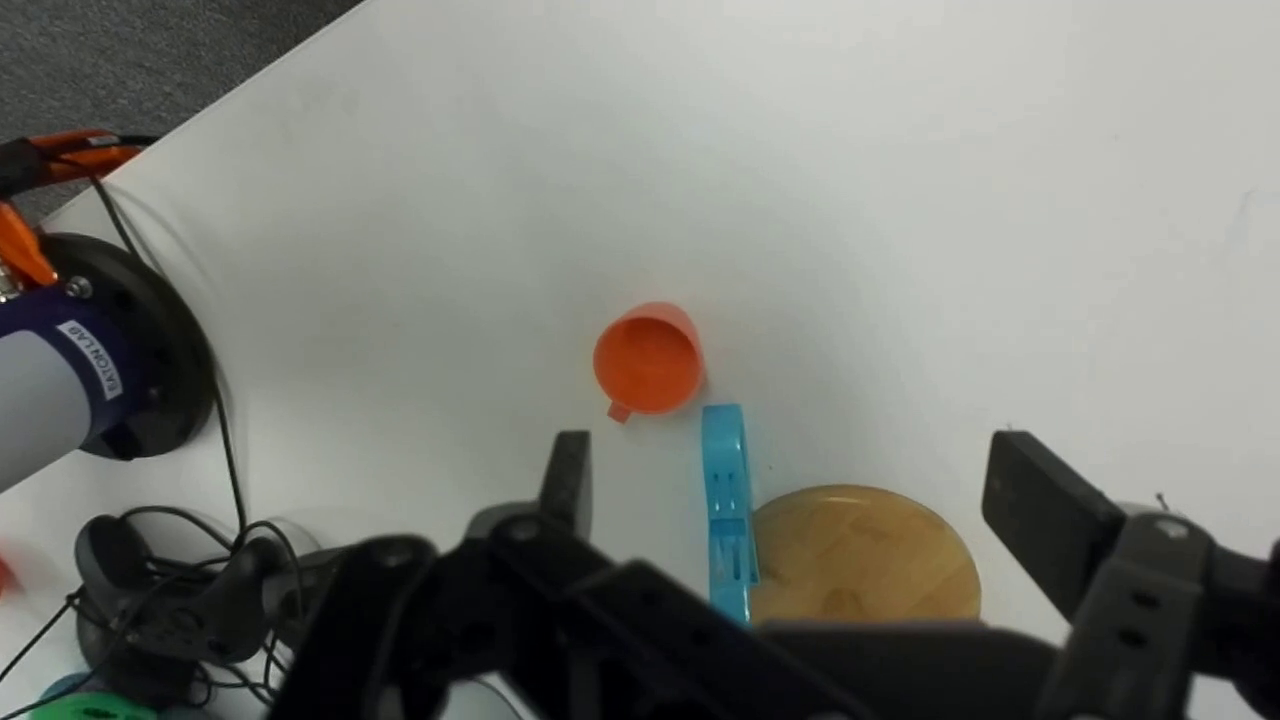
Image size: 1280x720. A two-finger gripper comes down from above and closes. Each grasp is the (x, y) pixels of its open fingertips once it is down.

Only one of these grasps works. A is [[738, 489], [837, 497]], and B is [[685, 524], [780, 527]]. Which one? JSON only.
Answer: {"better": "B", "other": "finger_hits_object"}

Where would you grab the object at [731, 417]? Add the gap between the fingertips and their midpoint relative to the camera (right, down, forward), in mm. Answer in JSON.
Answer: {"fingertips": [[691, 500], [766, 499]], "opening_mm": 44, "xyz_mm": [50, 81, 429]}

